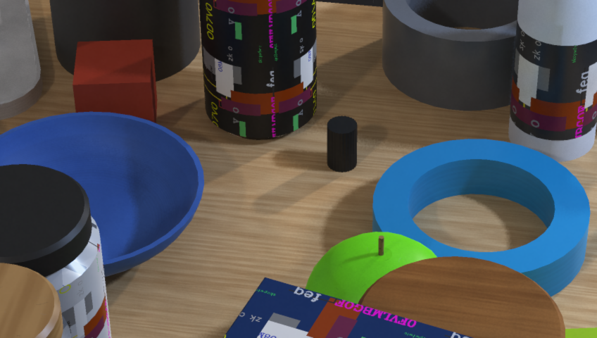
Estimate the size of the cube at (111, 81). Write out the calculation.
Actual size ~ 4.6 cm
Endpoints: (73, 81), (155, 81)
Size in pixels = 155 - 73 = 82 px
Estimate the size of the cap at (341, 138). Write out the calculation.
Actual size ~ 3.1 cm
Endpoints: (341, 115), (341, 172)
Size in pixels = 172 - 115 = 57 px
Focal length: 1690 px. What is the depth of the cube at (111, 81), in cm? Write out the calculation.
Depth = focal length * actual size / size in pixels = 1690 * 4.6 / 82 = 94.8 cm
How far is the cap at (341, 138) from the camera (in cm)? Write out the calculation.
Depth = focal length * actual size / size in pixels = 1690 * 3.1 / 57 = 91.9 cm
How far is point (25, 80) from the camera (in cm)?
100.5
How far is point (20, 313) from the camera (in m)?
0.647
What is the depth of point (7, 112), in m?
0.978
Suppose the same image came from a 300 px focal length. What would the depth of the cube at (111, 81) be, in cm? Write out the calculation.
Depth = focal length * actual size / size in pixels = 300 * 4.6 / 82 = 16.8 cm
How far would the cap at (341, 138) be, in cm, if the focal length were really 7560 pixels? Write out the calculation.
Depth = focal length * actual size / size in pixels = 7560 * 3.1 / 57 = 411.2 cm
